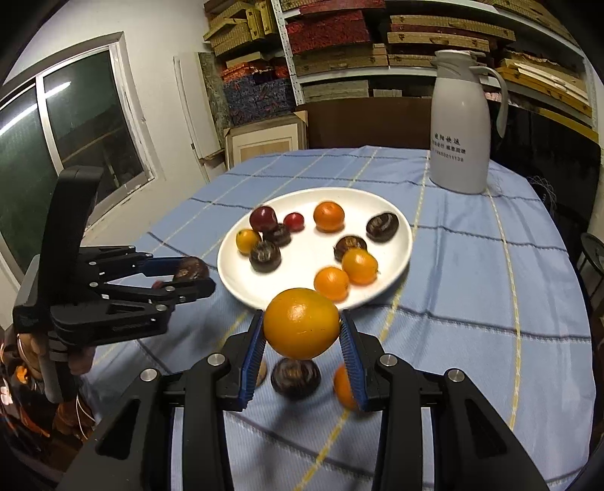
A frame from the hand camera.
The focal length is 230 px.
| the yellow-orange fruit near 301,323 depth value | 10.0 centimeters. |
| farther of the spot at pixel 443,176 and the spot at pixel 263,221 | The spot at pixel 443,176. |
| the spot at pixel 261,430–the yellow-orange fruit near 301,323 distance | 13.4 centimeters. |
| camera depth of the spot at pixel 439,149 | 37.2 centimeters. |
| range to the spot at pixel 261,430 | 15.5 centimeters. |
